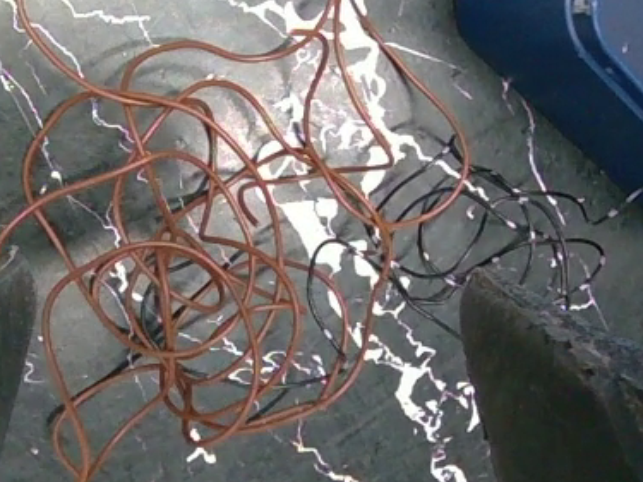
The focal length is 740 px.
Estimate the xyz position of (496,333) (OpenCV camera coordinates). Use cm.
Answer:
(2.9, 1.5, 12.9)

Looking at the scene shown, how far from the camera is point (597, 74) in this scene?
21.6cm

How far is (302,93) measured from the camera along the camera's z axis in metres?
0.235

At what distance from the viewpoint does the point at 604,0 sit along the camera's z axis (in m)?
0.272

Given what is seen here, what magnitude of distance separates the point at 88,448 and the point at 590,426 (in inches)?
7.22

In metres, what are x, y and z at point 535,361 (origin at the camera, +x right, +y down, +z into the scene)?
(0.031, 0.017, 0.112)

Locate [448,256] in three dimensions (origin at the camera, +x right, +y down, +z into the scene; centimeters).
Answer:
(4.5, 0.5, 27.6)

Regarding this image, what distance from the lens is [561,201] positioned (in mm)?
291

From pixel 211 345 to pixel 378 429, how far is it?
8.0 cm

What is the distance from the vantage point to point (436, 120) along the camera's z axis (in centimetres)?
25.8

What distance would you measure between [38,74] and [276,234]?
8.5cm

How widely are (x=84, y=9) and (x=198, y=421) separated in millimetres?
134

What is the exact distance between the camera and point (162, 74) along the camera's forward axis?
0.214 meters

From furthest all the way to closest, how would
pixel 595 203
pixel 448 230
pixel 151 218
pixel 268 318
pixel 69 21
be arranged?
pixel 595 203
pixel 448 230
pixel 268 318
pixel 151 218
pixel 69 21

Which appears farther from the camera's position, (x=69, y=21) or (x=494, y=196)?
(x=494, y=196)

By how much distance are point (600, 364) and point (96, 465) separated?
0.610 feet

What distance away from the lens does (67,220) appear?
21.4cm

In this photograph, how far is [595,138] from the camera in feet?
0.871

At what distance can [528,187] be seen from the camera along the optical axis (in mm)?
283

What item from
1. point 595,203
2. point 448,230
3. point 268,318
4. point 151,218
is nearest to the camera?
point 151,218

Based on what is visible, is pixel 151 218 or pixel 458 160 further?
pixel 458 160

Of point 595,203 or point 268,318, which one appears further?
point 595,203
